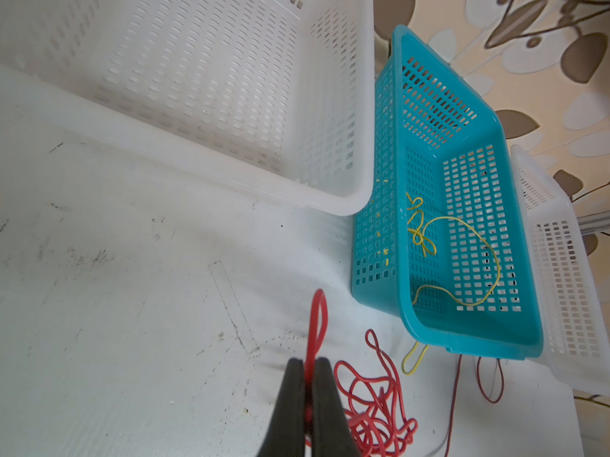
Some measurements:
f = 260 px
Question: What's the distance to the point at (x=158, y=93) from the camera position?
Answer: Somewhere near 242 millimetres.

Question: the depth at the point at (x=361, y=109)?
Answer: Its depth is about 234 millimetres.

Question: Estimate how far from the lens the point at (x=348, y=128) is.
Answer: Estimated at 238 millimetres.

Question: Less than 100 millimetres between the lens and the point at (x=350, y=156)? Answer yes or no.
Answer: no

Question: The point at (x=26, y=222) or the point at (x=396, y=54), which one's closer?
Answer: The point at (x=26, y=222) is nearer the lens.

